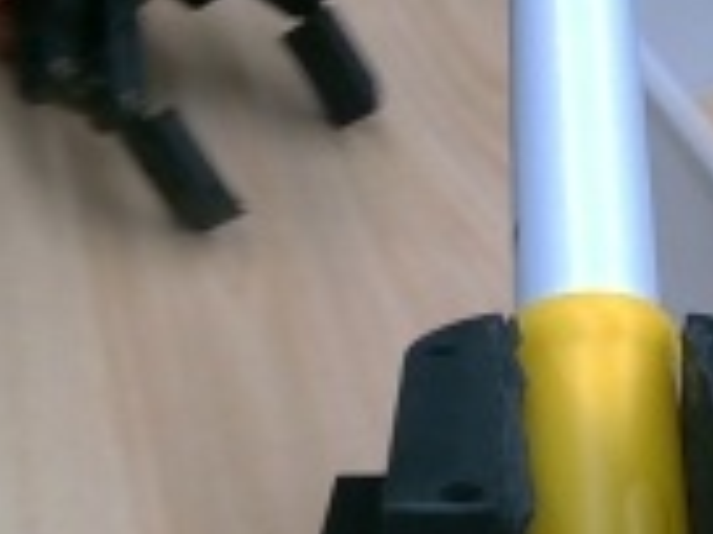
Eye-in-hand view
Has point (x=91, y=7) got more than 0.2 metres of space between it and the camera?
yes
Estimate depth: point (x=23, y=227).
0.370 metres
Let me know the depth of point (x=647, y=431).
0.092 metres
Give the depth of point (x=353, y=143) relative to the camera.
0.426 metres
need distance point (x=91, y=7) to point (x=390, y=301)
0.126 metres
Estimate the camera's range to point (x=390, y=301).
0.368 metres
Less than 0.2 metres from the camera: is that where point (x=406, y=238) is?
no
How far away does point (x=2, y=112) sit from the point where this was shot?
0.410 metres
